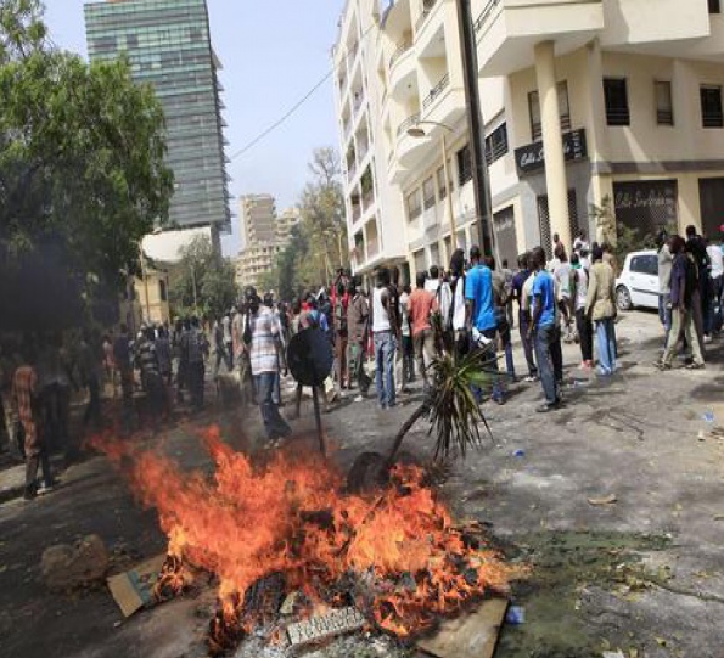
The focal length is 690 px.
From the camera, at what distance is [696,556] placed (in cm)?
399

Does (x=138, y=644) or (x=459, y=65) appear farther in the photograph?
(x=459, y=65)

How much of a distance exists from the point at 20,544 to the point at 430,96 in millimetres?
22355

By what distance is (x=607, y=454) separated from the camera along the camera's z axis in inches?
241

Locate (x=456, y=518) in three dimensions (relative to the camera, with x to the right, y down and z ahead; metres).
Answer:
(0.69, 1.38, 5.01)

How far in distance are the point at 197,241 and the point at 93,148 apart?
5339 centimetres

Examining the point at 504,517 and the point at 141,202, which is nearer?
the point at 504,517

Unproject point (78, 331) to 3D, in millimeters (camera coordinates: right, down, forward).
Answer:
(-5168, 44, 12581)

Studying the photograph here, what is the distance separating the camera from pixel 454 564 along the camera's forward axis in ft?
12.5

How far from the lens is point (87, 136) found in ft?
37.8

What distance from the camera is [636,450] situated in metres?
6.14

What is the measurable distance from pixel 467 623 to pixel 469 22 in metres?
9.89

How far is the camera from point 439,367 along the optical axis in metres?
4.54

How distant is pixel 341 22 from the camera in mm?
45606

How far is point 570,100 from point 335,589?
17.2 m

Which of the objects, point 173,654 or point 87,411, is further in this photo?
point 87,411

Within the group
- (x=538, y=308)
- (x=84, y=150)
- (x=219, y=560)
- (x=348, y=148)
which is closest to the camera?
(x=219, y=560)

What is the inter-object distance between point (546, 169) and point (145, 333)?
35.8 feet

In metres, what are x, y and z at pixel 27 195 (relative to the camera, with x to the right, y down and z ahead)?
(-5.48, -2.19, 11.31)

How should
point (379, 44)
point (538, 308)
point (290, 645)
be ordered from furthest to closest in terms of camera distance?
point (379, 44) > point (538, 308) > point (290, 645)

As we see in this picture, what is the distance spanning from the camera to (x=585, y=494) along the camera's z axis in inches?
206

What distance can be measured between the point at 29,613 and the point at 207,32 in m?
17.7

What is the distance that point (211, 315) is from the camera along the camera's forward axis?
5677 cm
